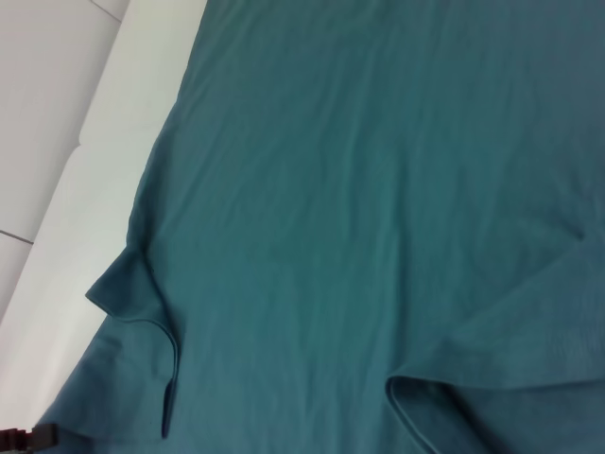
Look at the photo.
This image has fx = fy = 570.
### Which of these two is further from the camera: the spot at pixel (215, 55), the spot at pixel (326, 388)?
The spot at pixel (215, 55).

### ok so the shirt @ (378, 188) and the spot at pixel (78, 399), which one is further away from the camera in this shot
The spot at pixel (78, 399).

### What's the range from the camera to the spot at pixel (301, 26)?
55.5 cm.

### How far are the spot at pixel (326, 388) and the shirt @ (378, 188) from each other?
14.0 cm.

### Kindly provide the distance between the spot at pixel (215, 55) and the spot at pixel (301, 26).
14.3 cm.

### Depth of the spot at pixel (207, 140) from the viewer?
59.5 cm.

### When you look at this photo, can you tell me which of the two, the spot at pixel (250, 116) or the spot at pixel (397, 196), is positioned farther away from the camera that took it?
The spot at pixel (250, 116).

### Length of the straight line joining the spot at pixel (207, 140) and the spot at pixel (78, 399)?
27.4 cm.

